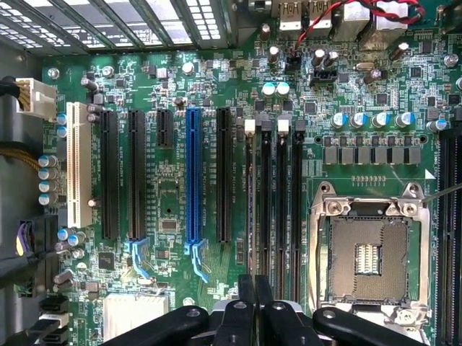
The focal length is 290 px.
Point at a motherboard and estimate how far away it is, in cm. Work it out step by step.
Position in the image: (201, 169)
Edge pixels: (39, 174), (456, 173)
Size in the image = sqrt((456 - 39)^2 + (174 - 173)^2) = 417 px
Actual size ≈ 28.0 cm
Depth = focal length * actual size / size in the image = 290 * 28.0 / 417 = 19.5 cm
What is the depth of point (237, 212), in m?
0.197
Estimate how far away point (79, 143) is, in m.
0.192
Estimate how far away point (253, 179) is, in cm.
19.1
